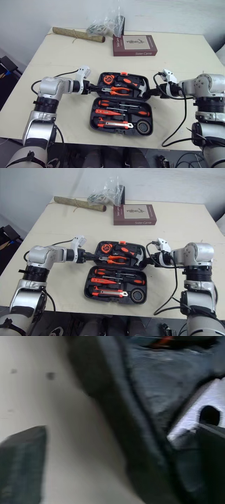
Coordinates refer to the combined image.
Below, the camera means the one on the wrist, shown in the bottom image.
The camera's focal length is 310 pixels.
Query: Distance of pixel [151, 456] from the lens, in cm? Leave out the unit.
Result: 9.6
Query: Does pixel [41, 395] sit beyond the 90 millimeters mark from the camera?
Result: Yes
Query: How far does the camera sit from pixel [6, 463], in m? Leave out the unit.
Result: 0.072
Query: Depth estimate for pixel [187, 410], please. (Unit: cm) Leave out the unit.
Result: 11.2
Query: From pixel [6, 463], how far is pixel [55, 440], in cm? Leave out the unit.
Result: 3.7
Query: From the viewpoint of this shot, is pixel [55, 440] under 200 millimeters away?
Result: Yes
